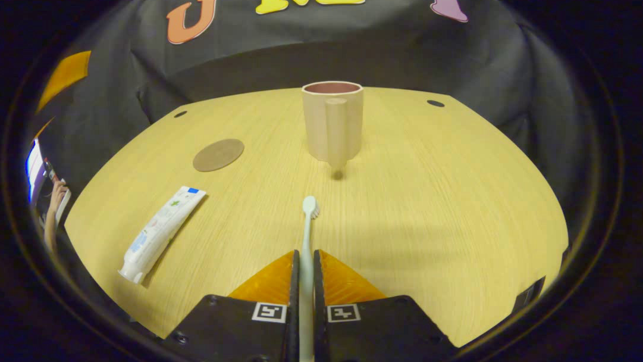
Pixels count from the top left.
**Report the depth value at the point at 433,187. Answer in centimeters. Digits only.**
20.0

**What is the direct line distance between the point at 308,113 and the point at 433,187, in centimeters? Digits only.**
18.0

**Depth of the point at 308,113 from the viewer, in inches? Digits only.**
8.4

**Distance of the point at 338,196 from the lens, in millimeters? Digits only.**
203

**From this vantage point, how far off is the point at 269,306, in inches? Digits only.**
2.6

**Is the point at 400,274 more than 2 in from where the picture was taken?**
yep

